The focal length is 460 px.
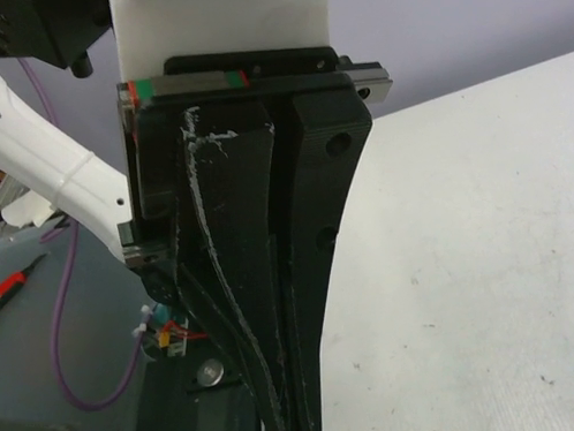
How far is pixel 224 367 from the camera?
445mm

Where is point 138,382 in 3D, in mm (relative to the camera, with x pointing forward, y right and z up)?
(484, -160, -180)

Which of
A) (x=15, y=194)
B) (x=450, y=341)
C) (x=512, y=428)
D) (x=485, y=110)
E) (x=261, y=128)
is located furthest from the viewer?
(x=15, y=194)

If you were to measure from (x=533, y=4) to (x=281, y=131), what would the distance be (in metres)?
0.624

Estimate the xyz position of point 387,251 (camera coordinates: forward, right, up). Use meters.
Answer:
(0.473, 0.105, -0.038)

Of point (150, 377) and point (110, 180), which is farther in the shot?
point (150, 377)

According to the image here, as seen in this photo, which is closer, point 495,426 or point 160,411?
point 495,426

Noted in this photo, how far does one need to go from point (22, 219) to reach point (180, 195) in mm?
787

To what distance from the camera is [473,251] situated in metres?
0.435

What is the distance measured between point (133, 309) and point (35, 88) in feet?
1.150

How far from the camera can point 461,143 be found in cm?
53.3

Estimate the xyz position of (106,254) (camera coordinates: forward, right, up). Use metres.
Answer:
(0.654, -0.261, -0.056)

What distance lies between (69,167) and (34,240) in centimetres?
43.1

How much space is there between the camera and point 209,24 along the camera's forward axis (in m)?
0.109

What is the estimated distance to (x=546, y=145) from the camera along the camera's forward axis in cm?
48.2

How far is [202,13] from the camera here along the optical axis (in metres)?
0.108

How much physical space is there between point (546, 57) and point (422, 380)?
51.8cm

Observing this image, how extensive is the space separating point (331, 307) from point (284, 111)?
0.363m

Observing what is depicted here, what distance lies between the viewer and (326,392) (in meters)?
0.400

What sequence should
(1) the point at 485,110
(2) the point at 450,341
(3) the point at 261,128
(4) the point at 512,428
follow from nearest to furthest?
(3) the point at 261,128 < (4) the point at 512,428 < (2) the point at 450,341 < (1) the point at 485,110

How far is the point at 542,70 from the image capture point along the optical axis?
1.846 ft

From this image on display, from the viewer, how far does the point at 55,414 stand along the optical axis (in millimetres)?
500
